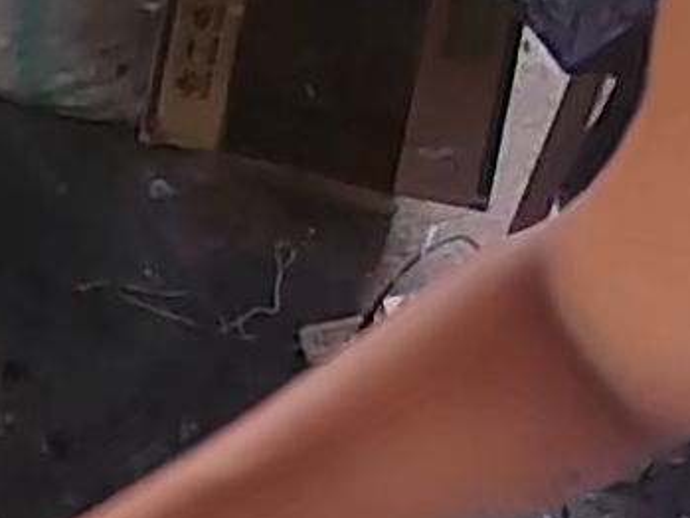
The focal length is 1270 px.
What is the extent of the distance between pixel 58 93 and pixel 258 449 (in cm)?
134.4

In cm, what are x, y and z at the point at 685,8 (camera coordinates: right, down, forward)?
(8.9, -6.7, 35.2)

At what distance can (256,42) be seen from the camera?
1.612 m

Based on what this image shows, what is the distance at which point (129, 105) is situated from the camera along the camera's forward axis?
173.8cm

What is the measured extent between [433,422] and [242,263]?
1218 millimetres

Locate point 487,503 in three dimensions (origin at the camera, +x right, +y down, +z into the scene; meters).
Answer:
(0.050, 0.089, 0.481)

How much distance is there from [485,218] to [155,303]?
441mm

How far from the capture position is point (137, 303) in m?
1.610

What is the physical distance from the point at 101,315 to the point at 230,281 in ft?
0.570

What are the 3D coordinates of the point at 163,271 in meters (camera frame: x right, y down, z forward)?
(-0.238, 0.017, 1.639)

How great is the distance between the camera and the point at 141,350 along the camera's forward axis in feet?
5.208

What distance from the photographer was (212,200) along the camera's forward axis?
1.706 meters

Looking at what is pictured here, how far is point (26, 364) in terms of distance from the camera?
1.550 metres

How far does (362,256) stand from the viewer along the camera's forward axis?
5.564ft

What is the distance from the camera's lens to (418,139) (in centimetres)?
154.9

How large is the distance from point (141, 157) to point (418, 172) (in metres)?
0.398

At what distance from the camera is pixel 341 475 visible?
1.494ft

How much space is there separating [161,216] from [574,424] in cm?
126.0
